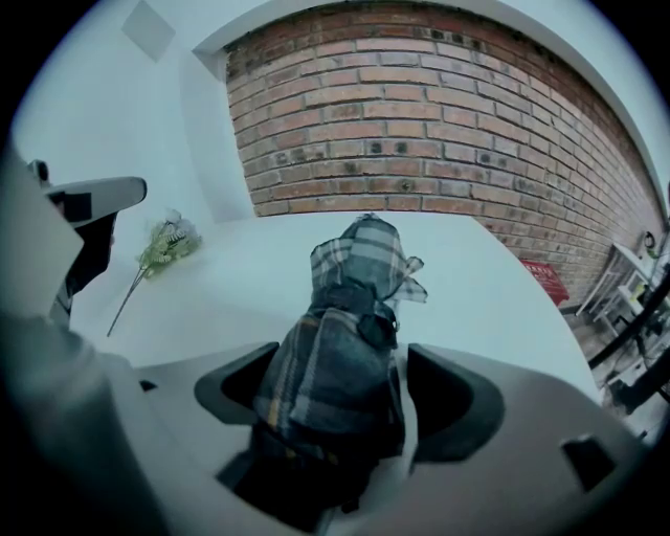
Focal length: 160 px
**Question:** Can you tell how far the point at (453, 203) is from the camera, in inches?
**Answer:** 18.0 inches

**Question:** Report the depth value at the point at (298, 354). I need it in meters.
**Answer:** 0.070 meters

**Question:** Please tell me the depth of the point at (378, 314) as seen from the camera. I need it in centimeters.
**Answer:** 8.6 centimeters

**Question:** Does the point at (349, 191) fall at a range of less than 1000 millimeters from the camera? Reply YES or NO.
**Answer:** YES

